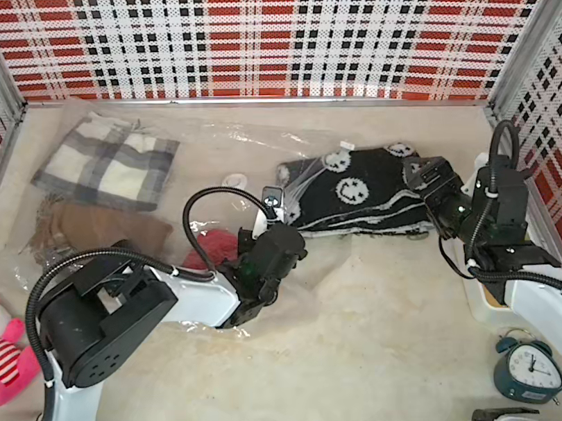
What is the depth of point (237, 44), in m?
1.17
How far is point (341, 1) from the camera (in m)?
1.08
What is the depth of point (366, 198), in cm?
98.9
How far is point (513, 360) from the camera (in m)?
0.81
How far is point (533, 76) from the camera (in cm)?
115.5
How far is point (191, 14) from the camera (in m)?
1.09
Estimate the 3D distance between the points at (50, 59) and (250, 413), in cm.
86.5
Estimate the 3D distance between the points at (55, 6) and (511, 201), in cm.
92.4
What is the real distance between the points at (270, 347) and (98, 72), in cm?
74.3
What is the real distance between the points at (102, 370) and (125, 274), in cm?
10.2
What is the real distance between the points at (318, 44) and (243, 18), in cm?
19.1
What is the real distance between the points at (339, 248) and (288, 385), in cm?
27.1
